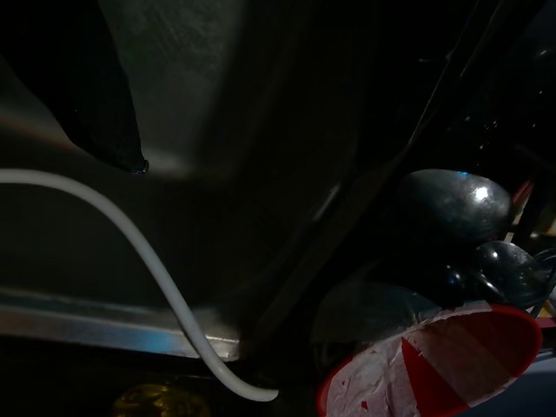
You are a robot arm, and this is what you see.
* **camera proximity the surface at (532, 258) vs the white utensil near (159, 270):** the surface at (532, 258)
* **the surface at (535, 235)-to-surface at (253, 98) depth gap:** 16.4cm
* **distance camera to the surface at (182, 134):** 38.3cm
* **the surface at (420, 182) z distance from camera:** 19.3cm
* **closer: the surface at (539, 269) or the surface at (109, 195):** the surface at (539, 269)
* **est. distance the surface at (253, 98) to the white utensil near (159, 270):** 20.1cm
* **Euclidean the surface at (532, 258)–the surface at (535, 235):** 1.3cm
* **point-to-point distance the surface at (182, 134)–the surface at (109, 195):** 10.4cm
